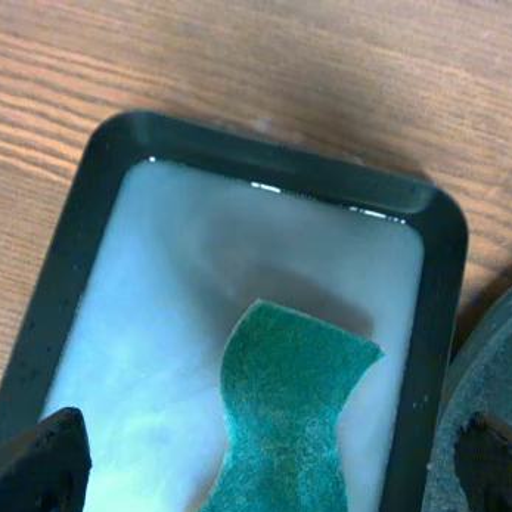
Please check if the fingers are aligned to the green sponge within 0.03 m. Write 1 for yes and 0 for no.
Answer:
0
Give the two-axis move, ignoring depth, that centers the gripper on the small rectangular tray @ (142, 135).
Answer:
Left by 0.067 m / up by 0.025 m.
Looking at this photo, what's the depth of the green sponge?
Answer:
Around 0.217 m.
